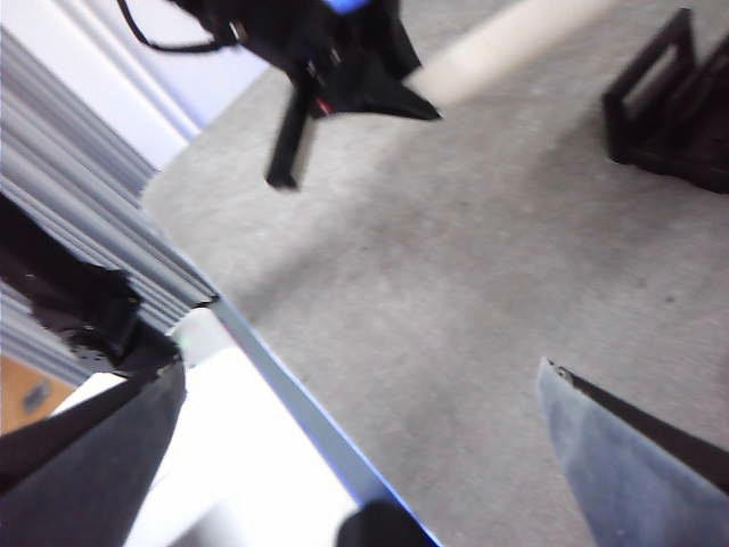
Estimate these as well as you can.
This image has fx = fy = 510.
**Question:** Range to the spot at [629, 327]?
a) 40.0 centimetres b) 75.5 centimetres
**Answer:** a

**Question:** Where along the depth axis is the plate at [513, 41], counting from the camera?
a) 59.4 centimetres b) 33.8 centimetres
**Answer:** b

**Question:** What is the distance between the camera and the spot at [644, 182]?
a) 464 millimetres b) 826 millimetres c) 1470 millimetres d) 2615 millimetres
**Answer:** a

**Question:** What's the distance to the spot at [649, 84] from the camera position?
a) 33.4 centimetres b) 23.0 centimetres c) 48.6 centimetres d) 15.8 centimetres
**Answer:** c

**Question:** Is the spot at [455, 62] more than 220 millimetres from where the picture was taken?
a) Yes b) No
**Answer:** a

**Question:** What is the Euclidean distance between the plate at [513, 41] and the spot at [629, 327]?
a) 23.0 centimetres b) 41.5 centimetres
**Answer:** a

